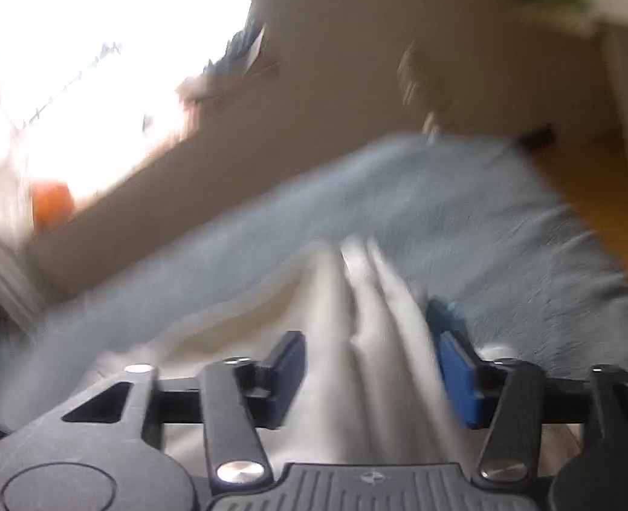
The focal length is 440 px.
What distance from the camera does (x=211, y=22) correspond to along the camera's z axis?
1849 mm

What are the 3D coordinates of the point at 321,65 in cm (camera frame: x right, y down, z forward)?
(1.1, -57.3, 128.3)

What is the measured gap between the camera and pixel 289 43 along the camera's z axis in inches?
49.49

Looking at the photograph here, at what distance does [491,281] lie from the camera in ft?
1.358

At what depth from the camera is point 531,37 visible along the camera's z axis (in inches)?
45.05

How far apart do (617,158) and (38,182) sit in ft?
8.053

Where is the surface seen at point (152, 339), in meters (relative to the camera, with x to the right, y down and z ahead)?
(-0.263, 0.136, 0.686)

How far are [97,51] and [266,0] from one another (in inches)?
48.84

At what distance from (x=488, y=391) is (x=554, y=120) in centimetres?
149.7

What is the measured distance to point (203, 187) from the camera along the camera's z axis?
1.526 metres

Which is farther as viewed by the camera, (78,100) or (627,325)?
(78,100)

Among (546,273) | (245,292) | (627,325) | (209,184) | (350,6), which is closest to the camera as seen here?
(627,325)

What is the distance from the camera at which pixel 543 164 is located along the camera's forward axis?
141.7 centimetres

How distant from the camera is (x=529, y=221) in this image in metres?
0.451

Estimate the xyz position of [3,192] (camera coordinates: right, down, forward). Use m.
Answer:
(-1.662, -0.300, 1.960)

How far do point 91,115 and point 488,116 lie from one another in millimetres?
1925

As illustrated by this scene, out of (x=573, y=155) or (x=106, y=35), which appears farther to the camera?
(x=106, y=35)

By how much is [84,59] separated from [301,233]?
6.471 feet

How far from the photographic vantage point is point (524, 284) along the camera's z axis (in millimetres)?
393

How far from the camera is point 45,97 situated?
6.748ft

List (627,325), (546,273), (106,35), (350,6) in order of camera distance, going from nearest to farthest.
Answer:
1. (627,325)
2. (546,273)
3. (350,6)
4. (106,35)

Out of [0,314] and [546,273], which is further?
[0,314]

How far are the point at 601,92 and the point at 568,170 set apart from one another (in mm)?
306
